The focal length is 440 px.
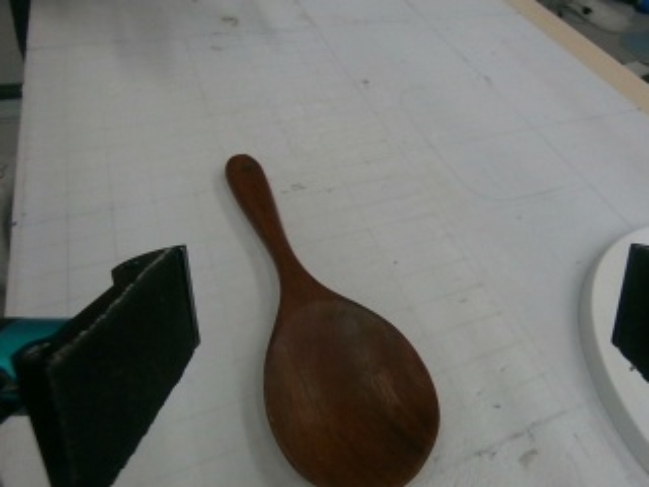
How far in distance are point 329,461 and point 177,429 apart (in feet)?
0.223

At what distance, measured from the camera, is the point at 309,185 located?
0.966 feet

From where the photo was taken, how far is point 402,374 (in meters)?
0.197

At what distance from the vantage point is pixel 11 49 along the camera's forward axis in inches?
57.10

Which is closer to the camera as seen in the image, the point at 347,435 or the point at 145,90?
the point at 347,435

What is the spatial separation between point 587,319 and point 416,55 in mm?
298

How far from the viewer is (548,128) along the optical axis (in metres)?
0.355

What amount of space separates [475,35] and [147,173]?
36.5 cm

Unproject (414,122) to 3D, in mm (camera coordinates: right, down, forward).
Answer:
(72, -96, 347)

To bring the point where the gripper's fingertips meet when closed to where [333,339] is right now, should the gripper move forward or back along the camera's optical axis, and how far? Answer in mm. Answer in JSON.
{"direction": "forward", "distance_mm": 93}

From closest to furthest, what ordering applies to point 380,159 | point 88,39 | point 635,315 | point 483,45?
point 635,315 → point 380,159 → point 88,39 → point 483,45

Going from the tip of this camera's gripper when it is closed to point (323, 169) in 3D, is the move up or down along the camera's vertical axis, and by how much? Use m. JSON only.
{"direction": "up", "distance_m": 0.057}

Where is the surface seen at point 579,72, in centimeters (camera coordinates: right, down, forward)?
(25.7, -17.3, 42.5)

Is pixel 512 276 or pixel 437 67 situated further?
pixel 437 67

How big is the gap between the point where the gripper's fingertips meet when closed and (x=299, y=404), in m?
0.102

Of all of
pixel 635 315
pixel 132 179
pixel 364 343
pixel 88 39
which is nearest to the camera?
pixel 635 315

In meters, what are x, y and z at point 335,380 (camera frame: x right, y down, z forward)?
(0.005, 0.060, 0.193)

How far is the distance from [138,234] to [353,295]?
0.423 feet

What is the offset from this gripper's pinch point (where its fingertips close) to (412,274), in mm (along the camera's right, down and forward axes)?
(34, 12, 141)

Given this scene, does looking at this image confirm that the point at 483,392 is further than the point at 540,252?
No

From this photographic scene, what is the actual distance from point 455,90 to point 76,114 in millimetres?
302

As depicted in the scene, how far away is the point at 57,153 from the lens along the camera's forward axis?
30.2 centimetres

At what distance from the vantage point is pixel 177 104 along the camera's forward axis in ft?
1.123

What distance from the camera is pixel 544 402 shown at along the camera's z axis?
0.676ft

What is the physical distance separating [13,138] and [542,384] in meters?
1.379

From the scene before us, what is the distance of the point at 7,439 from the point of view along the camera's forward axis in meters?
0.190

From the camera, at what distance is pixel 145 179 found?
29.1cm
